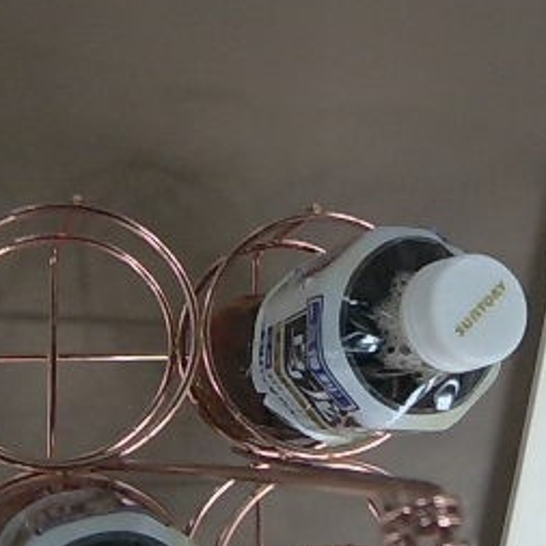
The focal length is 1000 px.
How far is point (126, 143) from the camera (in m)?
0.463
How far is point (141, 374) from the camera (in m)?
0.469
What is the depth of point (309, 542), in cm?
49.7
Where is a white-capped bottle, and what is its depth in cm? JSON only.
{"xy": [387, 335], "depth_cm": 29.5}
